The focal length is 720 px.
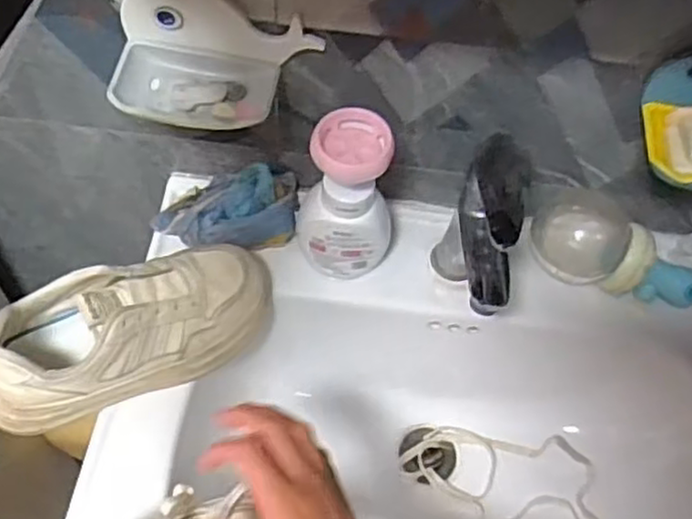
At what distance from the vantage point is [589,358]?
70.6 centimetres

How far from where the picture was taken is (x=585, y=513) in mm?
689

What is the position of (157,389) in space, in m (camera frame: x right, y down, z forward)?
(-0.155, 0.107, 0.588)

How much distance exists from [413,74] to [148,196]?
321 millimetres

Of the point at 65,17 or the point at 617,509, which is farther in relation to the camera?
the point at 617,509

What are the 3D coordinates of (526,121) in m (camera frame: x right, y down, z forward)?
(0.155, -0.119, 0.622)

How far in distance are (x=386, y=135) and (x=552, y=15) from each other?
15.0cm

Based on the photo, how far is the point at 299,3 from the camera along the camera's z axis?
0.543 meters

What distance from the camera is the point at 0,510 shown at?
0.912m

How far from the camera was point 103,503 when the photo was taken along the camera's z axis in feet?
1.792

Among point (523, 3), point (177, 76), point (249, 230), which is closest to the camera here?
point (523, 3)

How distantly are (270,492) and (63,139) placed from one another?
445mm

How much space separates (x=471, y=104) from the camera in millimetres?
610

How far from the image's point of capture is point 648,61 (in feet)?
1.837

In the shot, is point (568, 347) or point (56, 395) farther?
point (568, 347)

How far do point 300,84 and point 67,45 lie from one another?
7.78 inches

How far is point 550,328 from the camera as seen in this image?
70.7cm

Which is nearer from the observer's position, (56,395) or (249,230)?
(56,395)

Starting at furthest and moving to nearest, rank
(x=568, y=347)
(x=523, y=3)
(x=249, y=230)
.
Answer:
(x=568, y=347)
(x=249, y=230)
(x=523, y=3)

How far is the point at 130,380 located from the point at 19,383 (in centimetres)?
8.5

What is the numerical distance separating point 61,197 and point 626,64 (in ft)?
1.856

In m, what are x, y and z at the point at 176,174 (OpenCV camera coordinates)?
(-0.168, -0.084, 0.706)

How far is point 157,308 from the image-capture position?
1.826 ft
